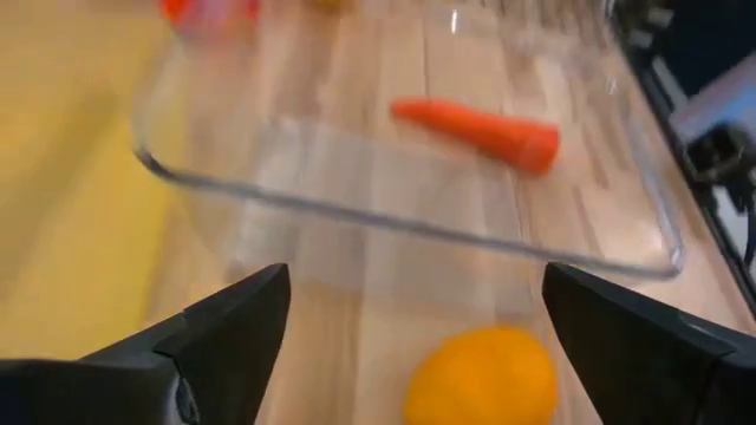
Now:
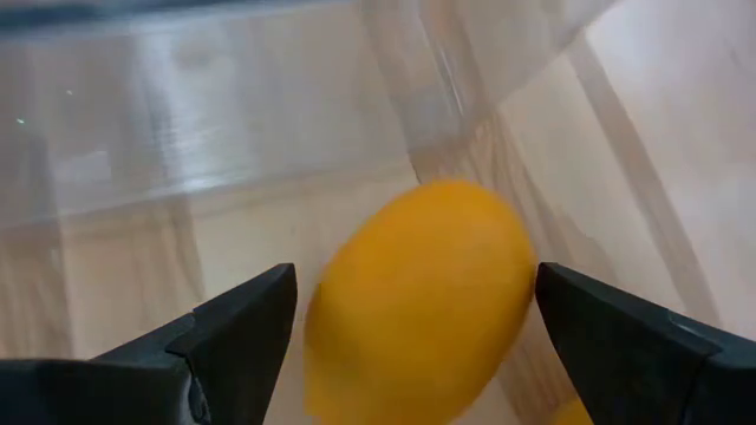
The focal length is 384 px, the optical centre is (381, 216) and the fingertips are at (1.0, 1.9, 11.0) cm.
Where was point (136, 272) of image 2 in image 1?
[323, 331]
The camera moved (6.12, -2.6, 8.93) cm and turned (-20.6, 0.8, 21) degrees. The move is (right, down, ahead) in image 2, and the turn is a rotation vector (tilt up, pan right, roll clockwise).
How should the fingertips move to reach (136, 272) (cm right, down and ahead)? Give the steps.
In image 1: (323, 331)
Lens distortion: small
Corrected for the turn = (323, 331) rotated by (20.6, -0.8, -21) degrees = (339, 206)
Shift in x = 339 - 136 = 203 px
Pixels from centre = 339 - 381 = -42 px
Depth = (focal length * move right - pixels from centre * move ahead) / shift = (384 * 6.12 - (-42) * 8.93) / 203 = (2350.08 - (-375.06)) / 203 = 2725.14 / 203 = 13.4 cm
Right of the camera ~ -8.7 cm
Down from the camera ~ 2.0 cm
From the fingertips = (right, down, depth) - fingertips = (-8.7, 2.0, 13.4) - (1.0, 1.9, 11.0) = (-9.7, 0.1, 2.4) cm
Between the fingers? no
